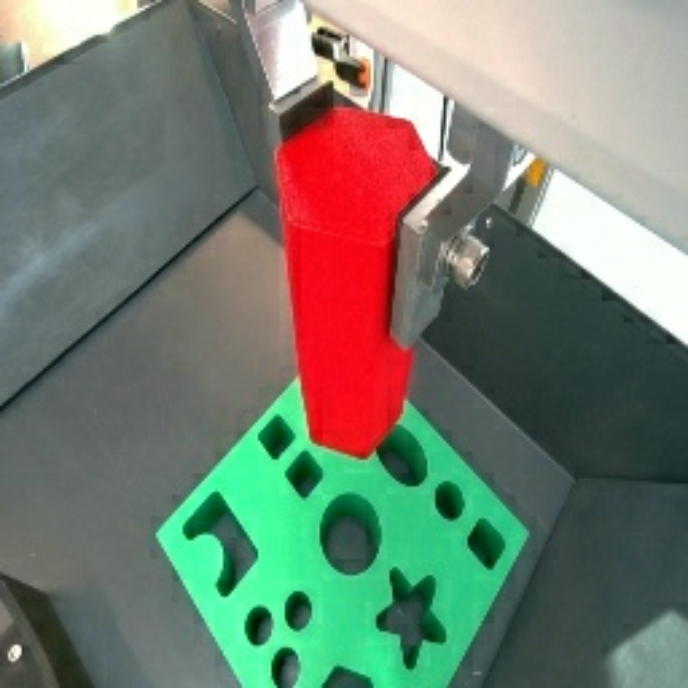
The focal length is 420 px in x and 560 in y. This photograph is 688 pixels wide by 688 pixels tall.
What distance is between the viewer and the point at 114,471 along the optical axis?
43.2cm

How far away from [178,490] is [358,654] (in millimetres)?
216

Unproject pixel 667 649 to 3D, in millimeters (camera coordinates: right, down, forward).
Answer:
(233, 161, 293)

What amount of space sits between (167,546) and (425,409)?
0.278 metres

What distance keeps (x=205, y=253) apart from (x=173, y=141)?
0.116 metres

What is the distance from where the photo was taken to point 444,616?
0.334 metres

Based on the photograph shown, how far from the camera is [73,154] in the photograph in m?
0.487

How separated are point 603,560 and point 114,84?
0.643 metres

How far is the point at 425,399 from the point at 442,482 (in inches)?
4.07

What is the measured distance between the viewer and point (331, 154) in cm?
12.7

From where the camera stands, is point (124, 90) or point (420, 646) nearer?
point (420, 646)

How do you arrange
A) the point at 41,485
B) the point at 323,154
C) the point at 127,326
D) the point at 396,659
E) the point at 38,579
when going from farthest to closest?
1. the point at 127,326
2. the point at 41,485
3. the point at 38,579
4. the point at 396,659
5. the point at 323,154

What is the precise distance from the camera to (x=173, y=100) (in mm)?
542

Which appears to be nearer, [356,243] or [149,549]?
[356,243]

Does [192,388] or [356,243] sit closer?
[356,243]

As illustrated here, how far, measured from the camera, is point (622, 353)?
1.137ft

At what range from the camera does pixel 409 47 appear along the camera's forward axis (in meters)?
0.081

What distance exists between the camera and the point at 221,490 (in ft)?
1.230

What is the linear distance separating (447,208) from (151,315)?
1.580ft

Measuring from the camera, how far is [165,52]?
0.532 m

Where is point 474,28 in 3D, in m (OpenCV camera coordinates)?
(0.023, -0.040, 0.070)

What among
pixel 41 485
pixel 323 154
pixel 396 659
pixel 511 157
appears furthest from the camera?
pixel 41 485

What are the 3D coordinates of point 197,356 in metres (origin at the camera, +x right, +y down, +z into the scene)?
(-0.163, 0.011, 0.491)
